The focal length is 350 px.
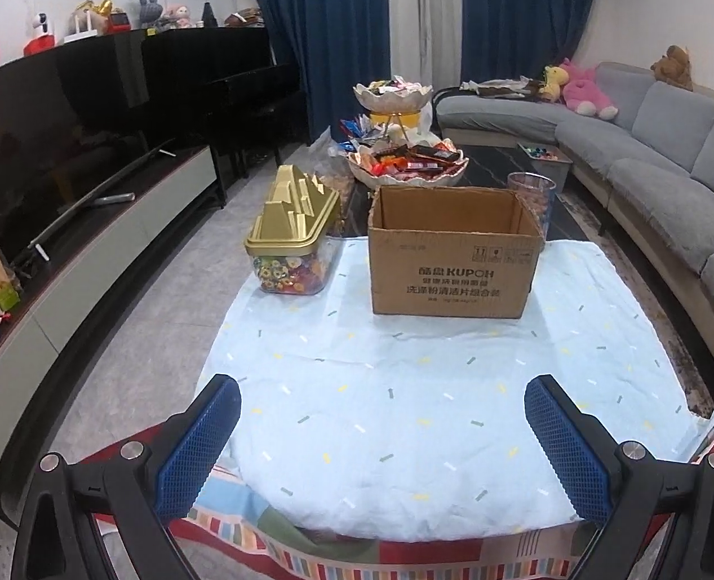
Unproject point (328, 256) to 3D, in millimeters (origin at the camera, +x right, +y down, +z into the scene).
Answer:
(-51, -59, 604)

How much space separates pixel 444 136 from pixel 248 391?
6.518 feet

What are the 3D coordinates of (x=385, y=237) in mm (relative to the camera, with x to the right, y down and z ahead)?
(36, -67, 438)

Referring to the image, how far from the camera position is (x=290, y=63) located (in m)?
2.240

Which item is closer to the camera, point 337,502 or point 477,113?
point 337,502

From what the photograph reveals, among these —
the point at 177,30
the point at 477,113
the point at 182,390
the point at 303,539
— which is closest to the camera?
the point at 303,539

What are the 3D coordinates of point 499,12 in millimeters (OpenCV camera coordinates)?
(1067, -2172, 1893)

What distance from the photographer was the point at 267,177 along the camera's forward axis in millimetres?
2199

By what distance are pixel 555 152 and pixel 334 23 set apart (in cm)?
191.2

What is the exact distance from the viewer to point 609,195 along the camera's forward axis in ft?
4.001

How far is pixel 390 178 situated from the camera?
67.3cm

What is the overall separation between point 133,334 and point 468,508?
128.9 cm

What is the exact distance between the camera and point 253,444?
1.228 feet

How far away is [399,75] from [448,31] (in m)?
0.559

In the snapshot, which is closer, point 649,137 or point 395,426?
point 395,426

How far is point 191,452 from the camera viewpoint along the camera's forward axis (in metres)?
0.077

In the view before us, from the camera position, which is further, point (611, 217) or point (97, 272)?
point (611, 217)

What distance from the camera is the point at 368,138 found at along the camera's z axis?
1068mm

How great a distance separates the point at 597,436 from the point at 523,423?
13.61 inches

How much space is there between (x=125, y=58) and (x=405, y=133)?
4.755ft

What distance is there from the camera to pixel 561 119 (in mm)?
1661

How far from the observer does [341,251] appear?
67.1 cm

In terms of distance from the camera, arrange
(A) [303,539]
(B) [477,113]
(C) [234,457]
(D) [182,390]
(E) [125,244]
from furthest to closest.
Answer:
(B) [477,113] → (E) [125,244] → (D) [182,390] → (C) [234,457] → (A) [303,539]
